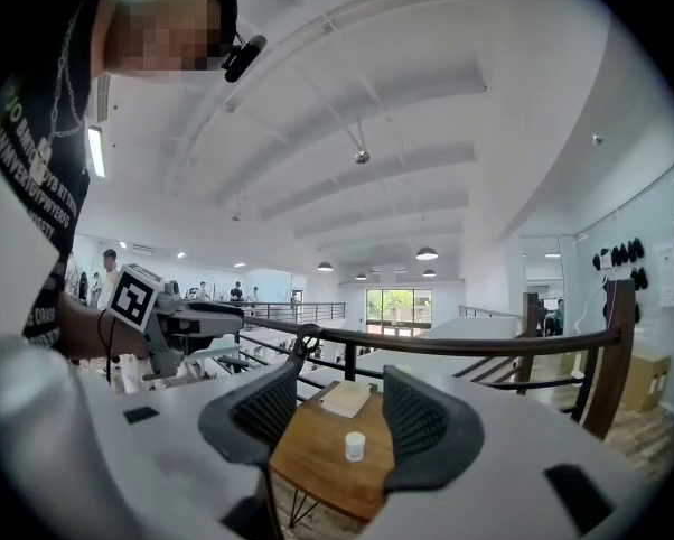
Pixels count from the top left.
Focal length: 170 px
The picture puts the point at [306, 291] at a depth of 5.77 m.
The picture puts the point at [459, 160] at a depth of 2.42 m.
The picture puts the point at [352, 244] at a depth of 6.02 m.
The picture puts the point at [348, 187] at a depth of 3.55 m.
